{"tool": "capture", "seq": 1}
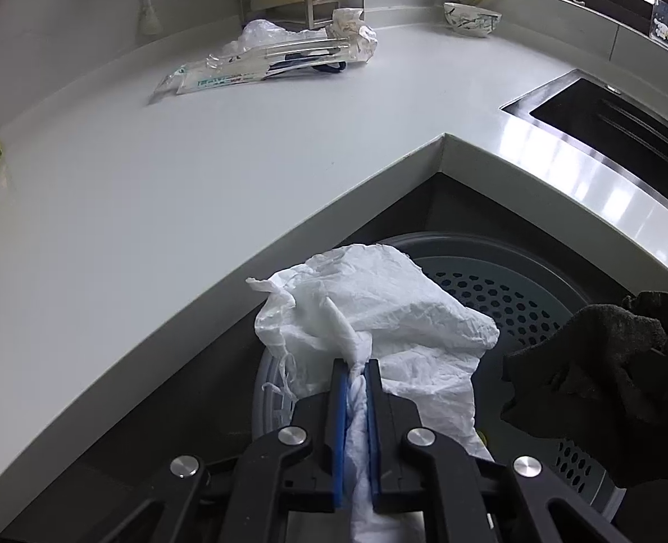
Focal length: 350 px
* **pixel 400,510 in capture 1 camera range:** 65 millimeters
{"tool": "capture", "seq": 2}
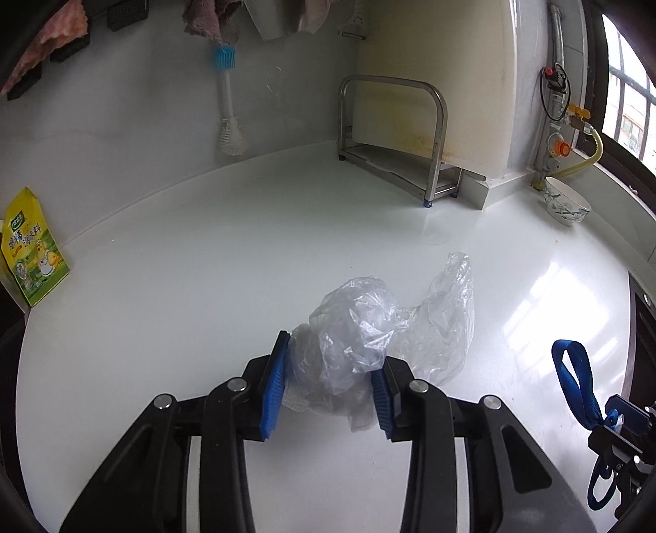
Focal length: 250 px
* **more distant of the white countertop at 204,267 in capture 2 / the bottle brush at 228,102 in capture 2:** the bottle brush
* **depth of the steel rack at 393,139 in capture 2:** 324 millimeters
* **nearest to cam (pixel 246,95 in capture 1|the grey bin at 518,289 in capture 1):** the grey bin at 518,289 in capture 1
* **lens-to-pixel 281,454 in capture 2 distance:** 125 millimeters
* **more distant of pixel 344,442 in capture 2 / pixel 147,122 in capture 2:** pixel 147,122 in capture 2
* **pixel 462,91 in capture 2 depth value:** 200 millimeters
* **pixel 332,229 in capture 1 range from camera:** 203 millimeters
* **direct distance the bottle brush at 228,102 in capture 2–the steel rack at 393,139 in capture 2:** 253 millimeters
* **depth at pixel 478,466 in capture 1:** 70 millimeters
